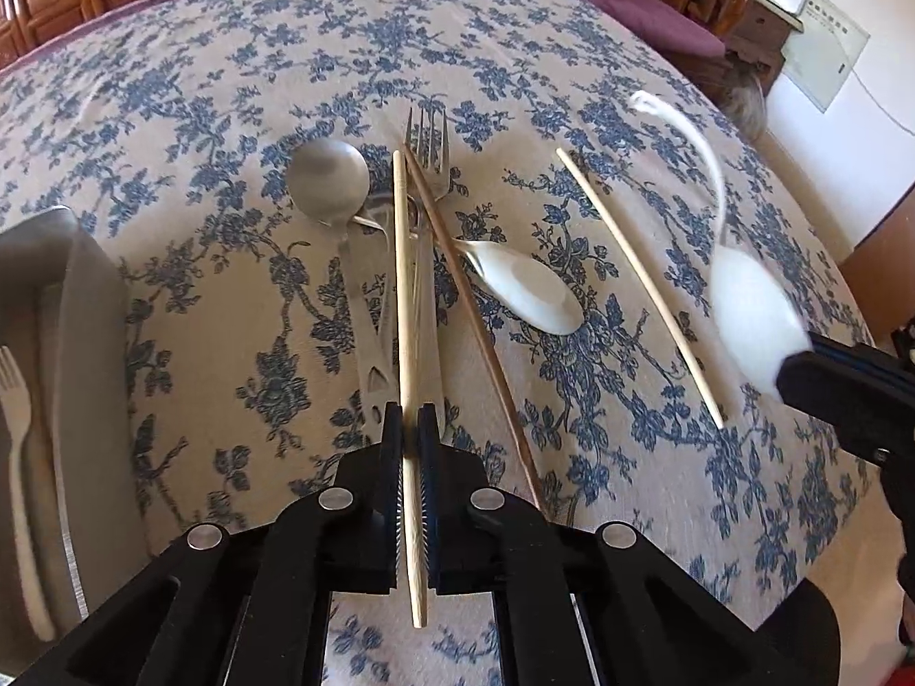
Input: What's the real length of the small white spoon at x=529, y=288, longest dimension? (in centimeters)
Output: 6.4 centimeters
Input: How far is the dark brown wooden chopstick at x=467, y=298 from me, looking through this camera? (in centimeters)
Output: 19.3 centimeters
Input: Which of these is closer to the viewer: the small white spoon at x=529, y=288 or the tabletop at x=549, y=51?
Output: the small white spoon
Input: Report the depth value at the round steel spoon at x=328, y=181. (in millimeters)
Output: 206 millimeters
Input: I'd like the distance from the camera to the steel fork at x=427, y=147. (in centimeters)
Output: 24.8 centimeters
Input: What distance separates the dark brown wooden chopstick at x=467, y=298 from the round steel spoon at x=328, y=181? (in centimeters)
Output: 9.2 centimeters
